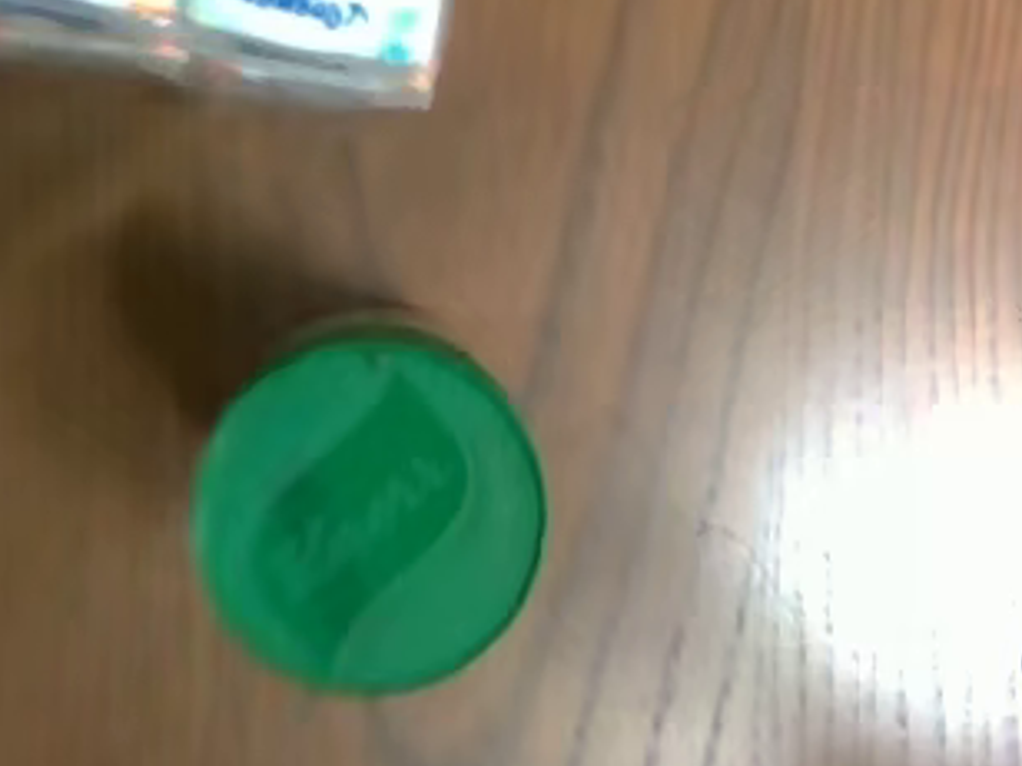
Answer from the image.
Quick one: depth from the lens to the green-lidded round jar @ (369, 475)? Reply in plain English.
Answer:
It's roughly 0.195 meters from the lens.
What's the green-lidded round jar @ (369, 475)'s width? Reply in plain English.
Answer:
0.065 meters
